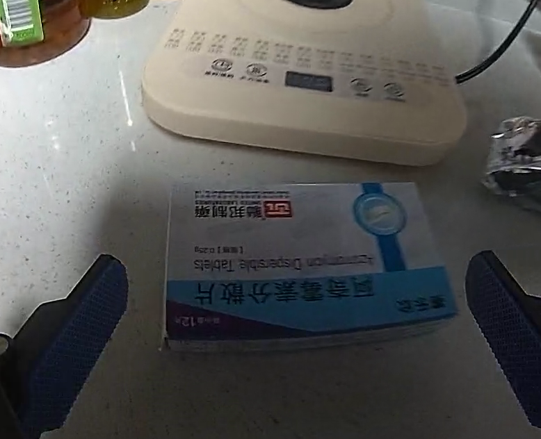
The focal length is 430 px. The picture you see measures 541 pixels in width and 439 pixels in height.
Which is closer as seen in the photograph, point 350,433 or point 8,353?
point 8,353

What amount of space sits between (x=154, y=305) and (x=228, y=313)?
1.51 inches

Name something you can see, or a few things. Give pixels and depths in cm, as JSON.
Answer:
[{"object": "medicine box", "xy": [306, 263], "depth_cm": 15.2}]

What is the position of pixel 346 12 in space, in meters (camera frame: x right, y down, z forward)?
(0.050, -0.135, 0.254)

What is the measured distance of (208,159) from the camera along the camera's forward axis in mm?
206

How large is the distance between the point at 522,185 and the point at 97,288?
181mm

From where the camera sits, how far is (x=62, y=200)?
183 mm

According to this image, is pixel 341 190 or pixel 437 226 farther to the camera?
pixel 437 226

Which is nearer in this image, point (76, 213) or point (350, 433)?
point (350, 433)

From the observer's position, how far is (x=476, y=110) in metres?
0.255

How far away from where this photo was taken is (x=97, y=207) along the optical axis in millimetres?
184

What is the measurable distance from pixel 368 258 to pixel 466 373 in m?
0.066

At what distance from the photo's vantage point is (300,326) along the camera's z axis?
140 mm

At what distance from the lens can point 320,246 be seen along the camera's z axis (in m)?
0.156

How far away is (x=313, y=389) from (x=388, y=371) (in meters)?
0.030

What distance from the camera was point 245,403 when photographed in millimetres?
144

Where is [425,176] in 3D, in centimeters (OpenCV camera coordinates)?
(8.2, -2.1, 21.5)

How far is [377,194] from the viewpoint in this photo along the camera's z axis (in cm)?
17.3
